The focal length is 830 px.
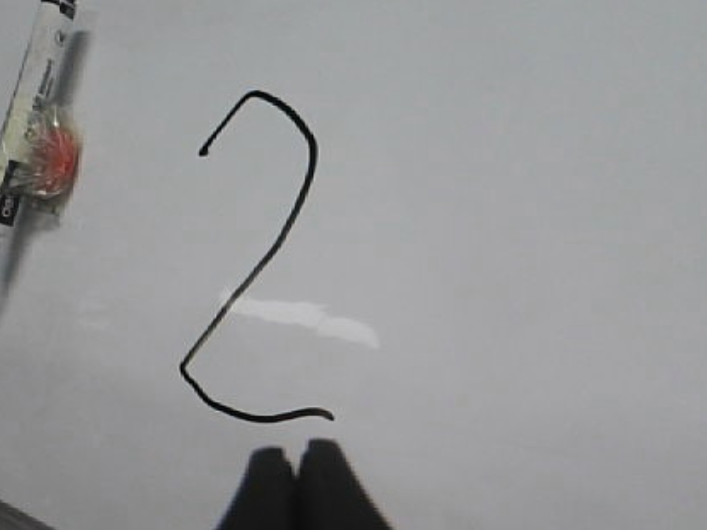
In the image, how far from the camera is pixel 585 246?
257 mm

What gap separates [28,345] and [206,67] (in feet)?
0.480

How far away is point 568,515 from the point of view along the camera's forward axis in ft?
0.807

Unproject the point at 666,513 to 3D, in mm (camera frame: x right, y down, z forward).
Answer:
(85, 68, 234)

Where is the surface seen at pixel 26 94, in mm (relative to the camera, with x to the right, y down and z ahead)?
(-144, -75, 361)

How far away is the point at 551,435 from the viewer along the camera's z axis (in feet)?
0.825

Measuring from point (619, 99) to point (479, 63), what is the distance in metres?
0.048

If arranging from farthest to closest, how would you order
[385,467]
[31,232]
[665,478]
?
[31,232] > [385,467] > [665,478]

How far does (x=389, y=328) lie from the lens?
0.282 metres

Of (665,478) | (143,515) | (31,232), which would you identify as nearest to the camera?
(665,478)

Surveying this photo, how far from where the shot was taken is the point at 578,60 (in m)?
0.271

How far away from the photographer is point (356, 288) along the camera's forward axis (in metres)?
0.290

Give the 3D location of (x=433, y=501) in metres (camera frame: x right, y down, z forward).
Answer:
(0.025, 0.075, 0.265)

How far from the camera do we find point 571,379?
252mm

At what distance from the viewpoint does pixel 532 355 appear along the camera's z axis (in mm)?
258

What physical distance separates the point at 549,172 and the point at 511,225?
2.0 centimetres

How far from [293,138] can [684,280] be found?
146mm

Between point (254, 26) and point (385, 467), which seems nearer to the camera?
point (385, 467)

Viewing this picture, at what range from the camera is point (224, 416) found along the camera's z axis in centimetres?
30.5

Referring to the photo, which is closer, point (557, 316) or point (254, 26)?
point (557, 316)

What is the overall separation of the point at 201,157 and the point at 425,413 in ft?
0.462

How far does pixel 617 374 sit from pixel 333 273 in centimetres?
10.1

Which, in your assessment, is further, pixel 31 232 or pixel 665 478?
pixel 31 232
